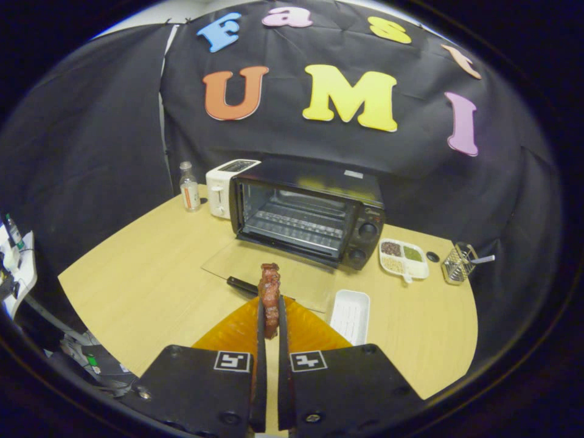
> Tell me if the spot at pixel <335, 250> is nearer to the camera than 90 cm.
Yes
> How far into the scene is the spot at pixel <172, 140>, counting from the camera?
~78.3 cm
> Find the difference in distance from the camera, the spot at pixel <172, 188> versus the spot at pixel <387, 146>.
~31.2 cm
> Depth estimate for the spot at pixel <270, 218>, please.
~54.7 cm
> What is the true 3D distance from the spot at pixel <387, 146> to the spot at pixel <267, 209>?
~50.7 cm
